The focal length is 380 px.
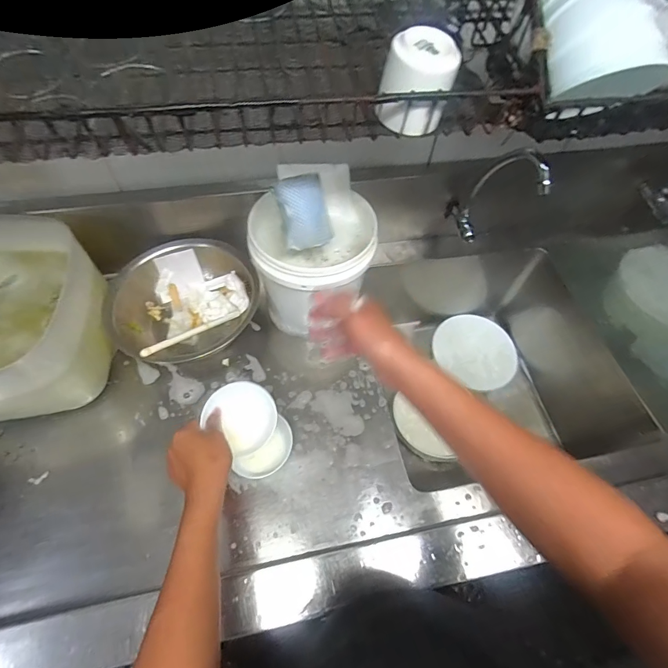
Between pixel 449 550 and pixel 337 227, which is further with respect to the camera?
pixel 337 227

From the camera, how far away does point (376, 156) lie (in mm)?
792

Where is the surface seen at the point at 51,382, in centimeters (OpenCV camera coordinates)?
(-44.1, 7.6, 59.2)

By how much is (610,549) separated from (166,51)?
2.090 feet

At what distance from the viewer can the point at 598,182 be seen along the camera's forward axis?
0.92 metres

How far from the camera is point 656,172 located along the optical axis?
33.45 inches

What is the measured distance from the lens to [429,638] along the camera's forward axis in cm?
28.5

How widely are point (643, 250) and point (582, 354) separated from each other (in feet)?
1.06

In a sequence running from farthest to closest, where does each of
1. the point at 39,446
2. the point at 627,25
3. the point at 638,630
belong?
the point at 39,446 > the point at 627,25 > the point at 638,630

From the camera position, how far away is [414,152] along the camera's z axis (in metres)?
0.77

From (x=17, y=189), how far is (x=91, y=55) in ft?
1.32

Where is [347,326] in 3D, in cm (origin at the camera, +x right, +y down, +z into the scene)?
(1.5, -0.8, 43.0)

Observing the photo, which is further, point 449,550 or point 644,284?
point 644,284

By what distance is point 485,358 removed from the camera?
1.07 meters

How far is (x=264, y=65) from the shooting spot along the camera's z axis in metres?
0.42

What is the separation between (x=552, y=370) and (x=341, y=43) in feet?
3.09

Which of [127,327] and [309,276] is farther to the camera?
[127,327]

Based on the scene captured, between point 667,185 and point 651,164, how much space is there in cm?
6.8

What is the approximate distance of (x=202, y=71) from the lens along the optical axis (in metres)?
0.41

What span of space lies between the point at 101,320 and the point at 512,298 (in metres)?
0.99

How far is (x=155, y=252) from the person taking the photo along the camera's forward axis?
732 millimetres

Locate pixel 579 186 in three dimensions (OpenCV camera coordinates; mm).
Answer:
(607, -365, 938)

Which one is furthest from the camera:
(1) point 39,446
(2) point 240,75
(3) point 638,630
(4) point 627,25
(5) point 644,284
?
(5) point 644,284
